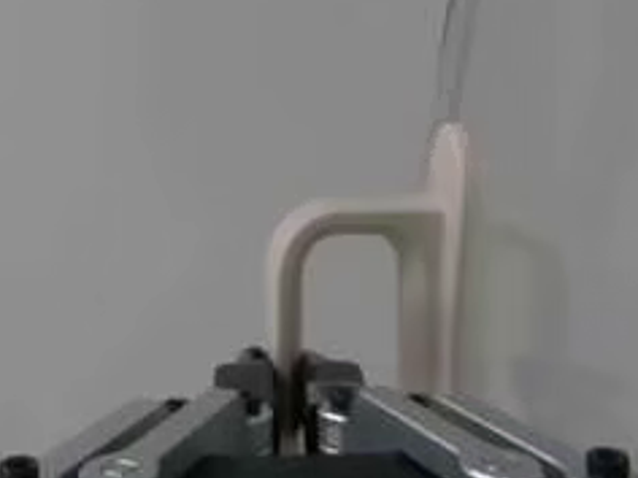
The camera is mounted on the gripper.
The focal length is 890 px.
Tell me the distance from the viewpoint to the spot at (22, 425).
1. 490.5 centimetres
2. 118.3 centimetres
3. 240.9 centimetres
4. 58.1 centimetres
4
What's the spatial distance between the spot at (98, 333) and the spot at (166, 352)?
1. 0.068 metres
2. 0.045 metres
2
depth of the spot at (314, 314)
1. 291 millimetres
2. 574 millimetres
2
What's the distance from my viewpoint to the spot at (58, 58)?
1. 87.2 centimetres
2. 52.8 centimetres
2
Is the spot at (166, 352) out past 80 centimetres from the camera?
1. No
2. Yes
1
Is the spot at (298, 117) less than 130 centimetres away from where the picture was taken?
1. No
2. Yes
2
